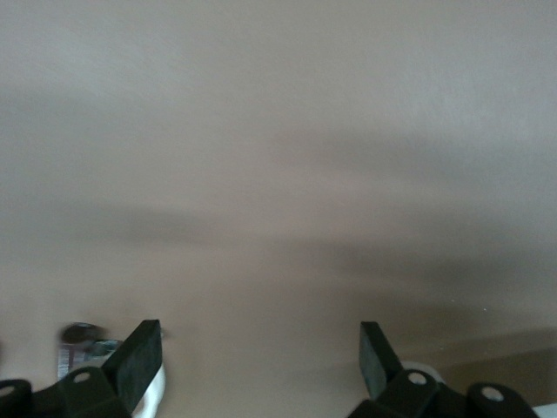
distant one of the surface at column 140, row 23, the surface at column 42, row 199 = The surface at column 42, row 199
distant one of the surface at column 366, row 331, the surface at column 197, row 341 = The surface at column 197, row 341
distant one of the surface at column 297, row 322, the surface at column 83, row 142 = The surface at column 297, row 322
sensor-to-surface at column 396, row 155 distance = 28.6 centimeters
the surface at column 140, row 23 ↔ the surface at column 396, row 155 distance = 22.7 centimeters
